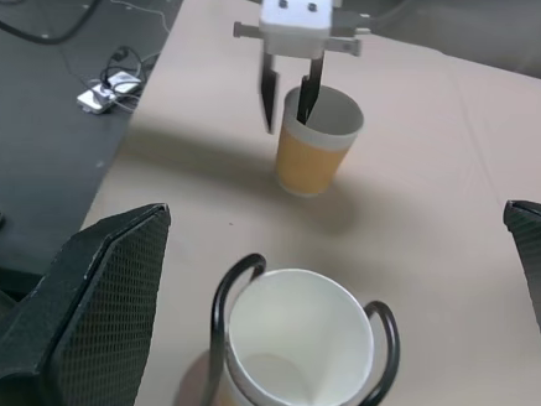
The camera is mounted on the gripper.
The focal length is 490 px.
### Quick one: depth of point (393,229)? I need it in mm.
454 mm.

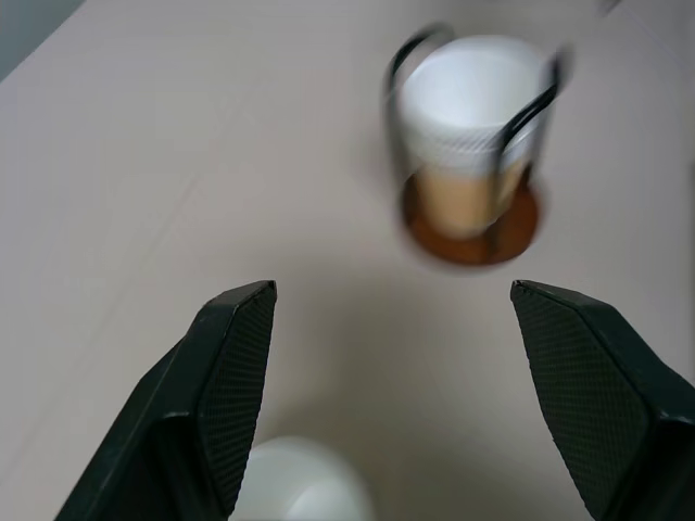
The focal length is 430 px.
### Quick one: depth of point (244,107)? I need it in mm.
429 mm.

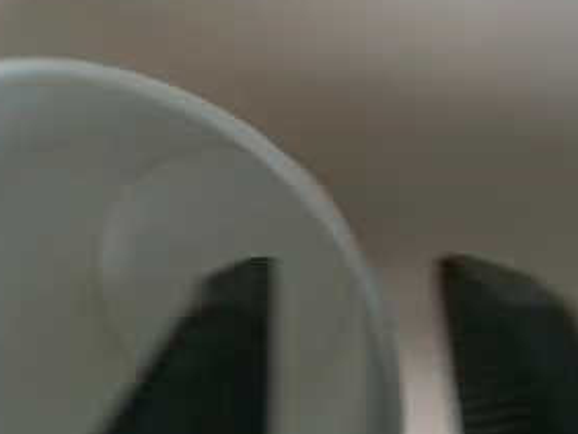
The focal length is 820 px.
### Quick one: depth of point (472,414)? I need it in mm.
91 mm.

